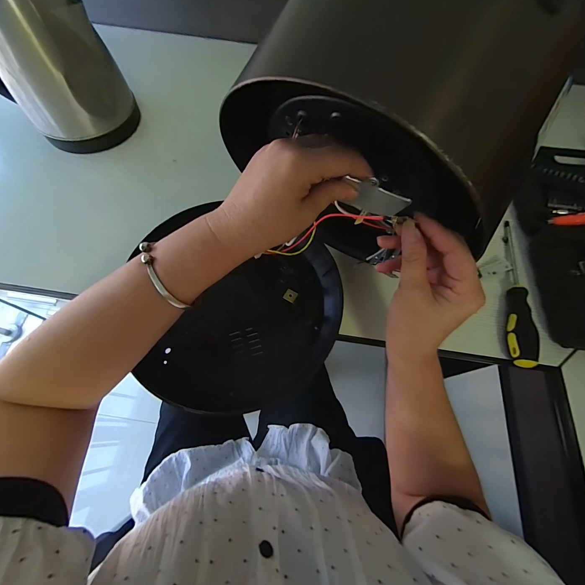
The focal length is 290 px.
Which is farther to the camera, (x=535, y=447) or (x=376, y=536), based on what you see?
(x=535, y=447)

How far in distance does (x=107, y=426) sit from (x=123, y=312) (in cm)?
223.6

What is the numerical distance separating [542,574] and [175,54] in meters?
0.856

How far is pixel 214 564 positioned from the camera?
19.6 centimetres

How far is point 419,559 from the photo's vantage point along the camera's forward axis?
0.228 meters

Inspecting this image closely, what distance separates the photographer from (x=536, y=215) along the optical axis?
43.4 centimetres

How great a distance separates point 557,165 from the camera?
46.9 centimetres

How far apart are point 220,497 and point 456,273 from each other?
265mm

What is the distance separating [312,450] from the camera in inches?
18.38

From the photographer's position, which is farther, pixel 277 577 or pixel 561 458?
pixel 561 458

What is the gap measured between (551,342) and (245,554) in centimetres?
41.8

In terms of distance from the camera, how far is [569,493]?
12.82 inches

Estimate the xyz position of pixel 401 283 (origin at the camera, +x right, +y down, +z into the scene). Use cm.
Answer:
(9.0, -0.8, 24.0)

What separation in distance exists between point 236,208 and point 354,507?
28.3 centimetres

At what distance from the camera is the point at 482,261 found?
1.372ft

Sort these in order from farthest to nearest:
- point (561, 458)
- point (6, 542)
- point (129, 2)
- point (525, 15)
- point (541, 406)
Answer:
point (129, 2) > point (541, 406) > point (561, 458) > point (525, 15) > point (6, 542)

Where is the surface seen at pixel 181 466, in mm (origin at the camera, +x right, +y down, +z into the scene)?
(-178, 277, 457)

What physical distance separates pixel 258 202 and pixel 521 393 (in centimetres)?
49.0

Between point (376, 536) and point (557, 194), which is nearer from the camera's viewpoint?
point (376, 536)

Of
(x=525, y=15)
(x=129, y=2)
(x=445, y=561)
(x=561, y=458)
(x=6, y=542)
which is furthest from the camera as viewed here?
(x=129, y=2)

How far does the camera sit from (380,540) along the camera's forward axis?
0.235m

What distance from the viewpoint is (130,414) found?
205.5cm

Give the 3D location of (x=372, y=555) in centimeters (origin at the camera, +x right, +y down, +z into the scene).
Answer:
(6.0, 19.9, 21.7)
